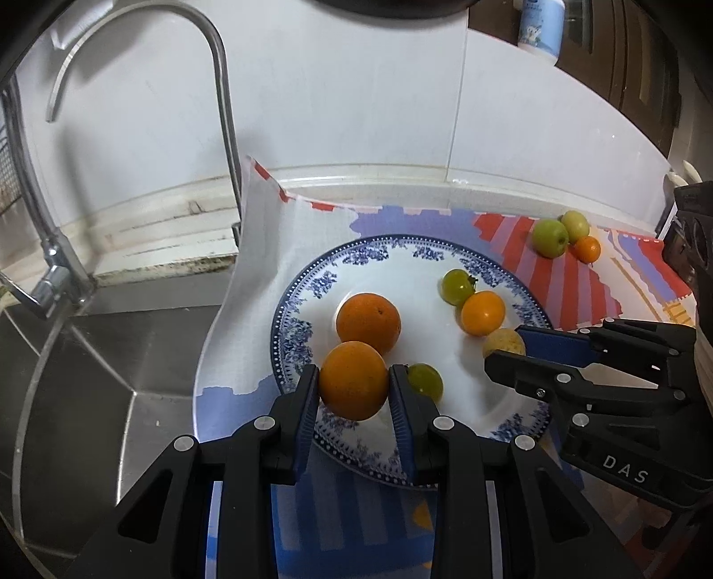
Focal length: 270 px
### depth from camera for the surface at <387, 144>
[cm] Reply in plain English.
Along the camera's viewing axis, the surface at <387, 144> is 26.4 centimeters out.

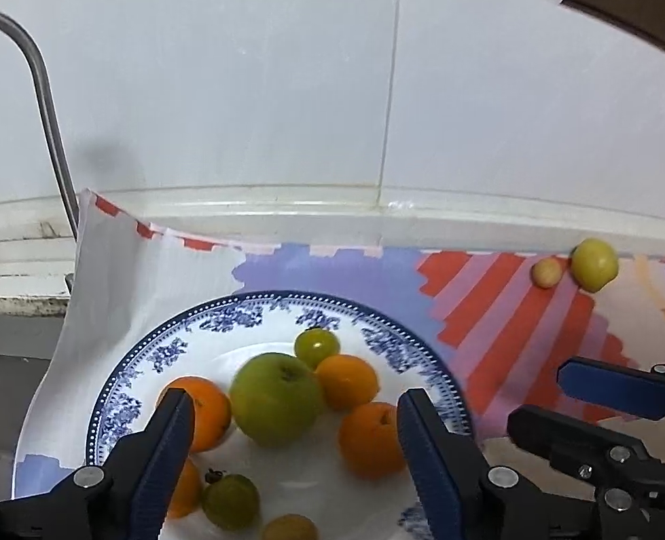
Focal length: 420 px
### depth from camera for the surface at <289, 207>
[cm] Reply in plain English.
Along the camera's viewing axis, the surface at <289, 207> is 34.4 centimeters out.

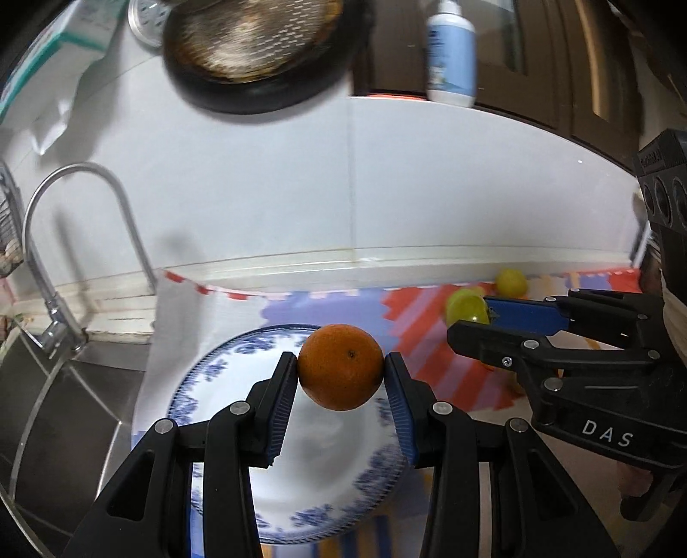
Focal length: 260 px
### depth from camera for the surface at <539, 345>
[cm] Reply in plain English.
Along the camera's viewing axis, the surface at <539, 345> is 8.8 centimeters out.

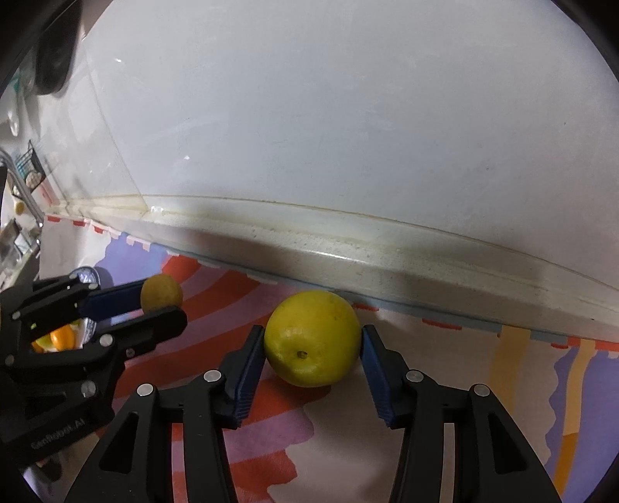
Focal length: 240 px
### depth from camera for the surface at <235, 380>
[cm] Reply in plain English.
Along the camera's viewing axis, the surface at <235, 380> is 7.3 centimeters out.

